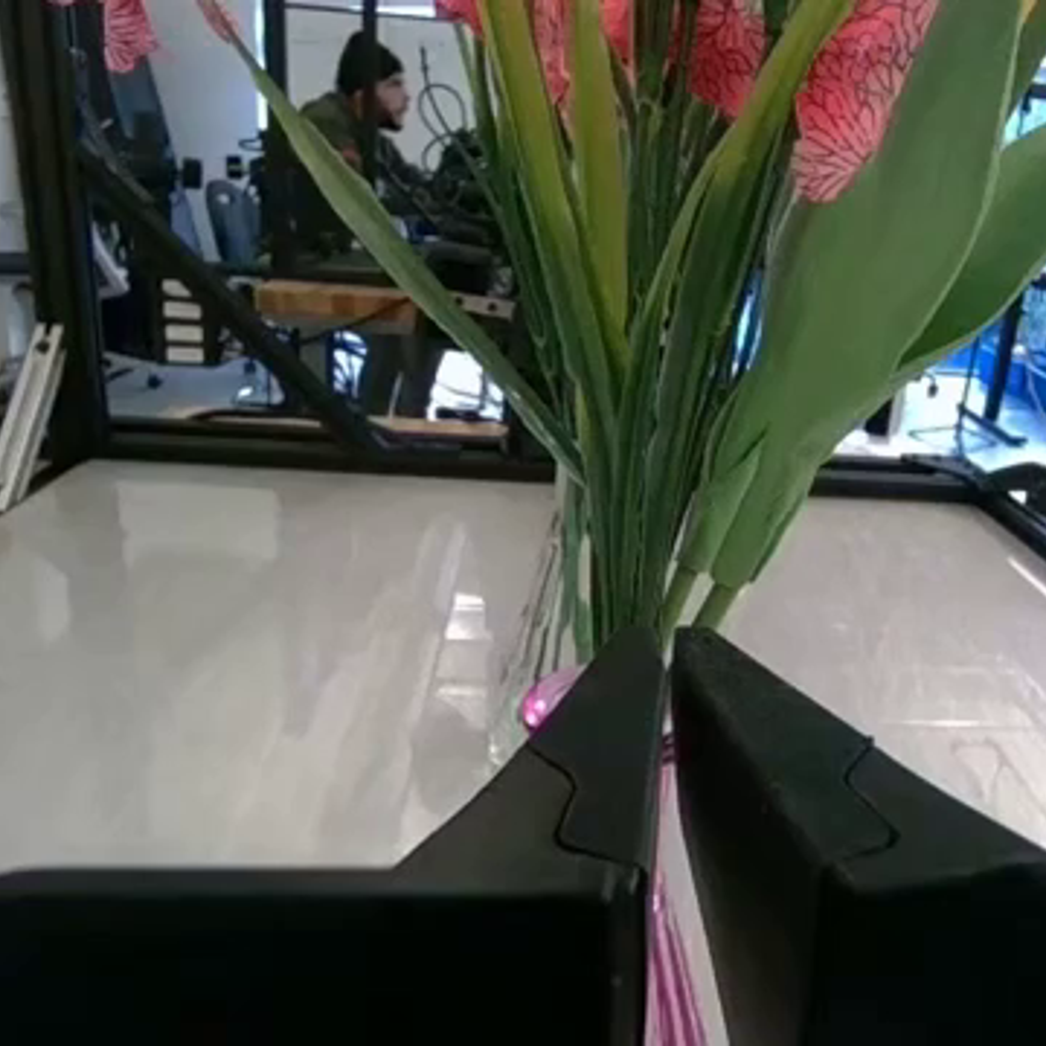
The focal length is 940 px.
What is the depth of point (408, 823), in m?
0.37
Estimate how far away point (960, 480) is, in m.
0.80
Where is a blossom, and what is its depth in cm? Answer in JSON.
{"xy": [867, 56], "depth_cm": 11.5}
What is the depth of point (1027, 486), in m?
0.79
